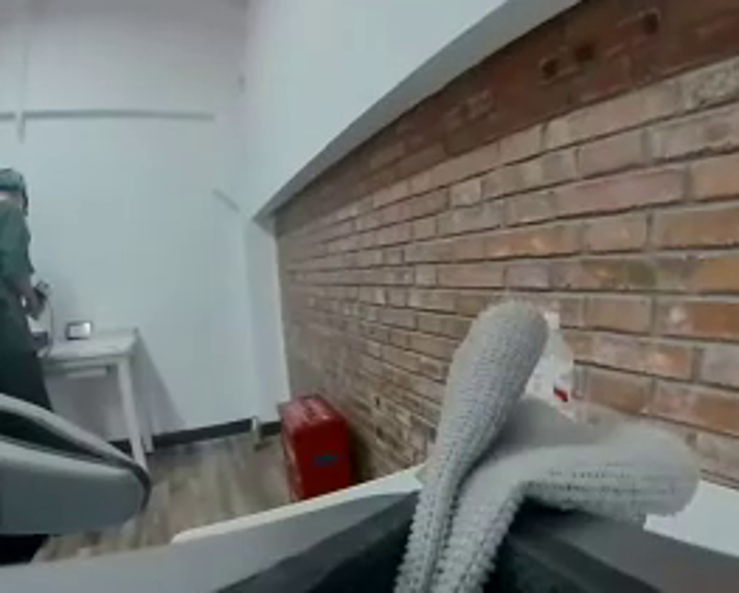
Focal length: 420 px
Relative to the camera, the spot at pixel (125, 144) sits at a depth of 2.51 metres.
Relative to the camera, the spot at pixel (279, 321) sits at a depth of 2.80 metres.
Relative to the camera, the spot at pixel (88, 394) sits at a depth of 2.42 metres.
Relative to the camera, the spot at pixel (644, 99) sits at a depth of 0.47 metres.
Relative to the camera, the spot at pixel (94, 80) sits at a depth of 2.41 metres.
